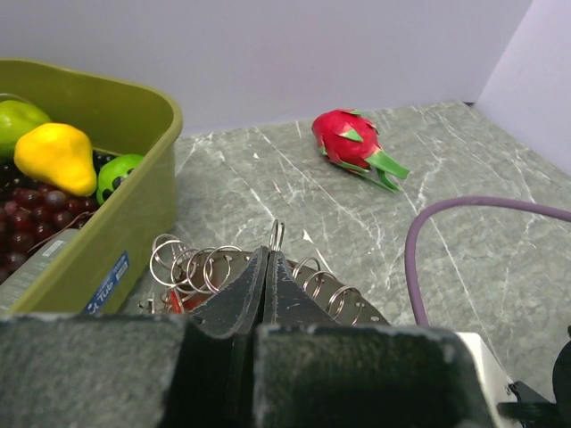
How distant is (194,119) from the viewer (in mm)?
622

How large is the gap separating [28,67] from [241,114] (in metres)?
0.33

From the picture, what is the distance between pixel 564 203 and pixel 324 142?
0.46 meters

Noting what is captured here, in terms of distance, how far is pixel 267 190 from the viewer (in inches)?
21.96

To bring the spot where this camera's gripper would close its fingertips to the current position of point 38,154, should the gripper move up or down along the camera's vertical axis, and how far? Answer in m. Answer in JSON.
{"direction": "up", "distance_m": 0.083}

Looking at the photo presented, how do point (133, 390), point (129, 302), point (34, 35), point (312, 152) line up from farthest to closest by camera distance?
point (312, 152), point (34, 35), point (129, 302), point (133, 390)

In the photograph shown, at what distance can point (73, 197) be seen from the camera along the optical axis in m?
0.39

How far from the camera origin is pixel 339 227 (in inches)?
20.51

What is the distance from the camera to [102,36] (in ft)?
1.54

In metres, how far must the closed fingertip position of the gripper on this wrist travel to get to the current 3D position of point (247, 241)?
0.34

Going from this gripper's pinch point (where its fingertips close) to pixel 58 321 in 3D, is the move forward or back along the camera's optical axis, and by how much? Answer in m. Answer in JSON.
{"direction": "back", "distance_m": 0.116}

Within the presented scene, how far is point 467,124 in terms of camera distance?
2.638 ft

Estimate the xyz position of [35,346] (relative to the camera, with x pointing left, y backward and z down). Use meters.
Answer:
(0.023, -0.032, 0.012)

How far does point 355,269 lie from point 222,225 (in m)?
0.19

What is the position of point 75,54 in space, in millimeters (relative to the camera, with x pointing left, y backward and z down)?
(285, -471, -220)

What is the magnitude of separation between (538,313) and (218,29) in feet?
1.99

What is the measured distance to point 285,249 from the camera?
1.577 feet

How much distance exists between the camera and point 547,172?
70.5cm

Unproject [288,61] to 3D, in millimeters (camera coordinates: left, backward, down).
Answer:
(-8, -619, -274)

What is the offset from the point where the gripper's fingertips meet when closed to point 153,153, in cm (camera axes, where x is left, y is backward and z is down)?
(11.8, -17.8, -7.6)

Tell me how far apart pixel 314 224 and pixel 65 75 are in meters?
0.37

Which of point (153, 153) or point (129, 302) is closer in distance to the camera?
point (153, 153)

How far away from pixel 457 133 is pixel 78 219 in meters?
0.75

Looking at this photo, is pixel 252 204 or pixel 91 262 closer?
pixel 91 262

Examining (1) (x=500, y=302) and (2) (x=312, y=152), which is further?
(2) (x=312, y=152)

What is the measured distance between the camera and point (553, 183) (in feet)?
2.23

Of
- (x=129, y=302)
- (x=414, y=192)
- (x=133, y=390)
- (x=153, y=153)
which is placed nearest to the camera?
(x=133, y=390)
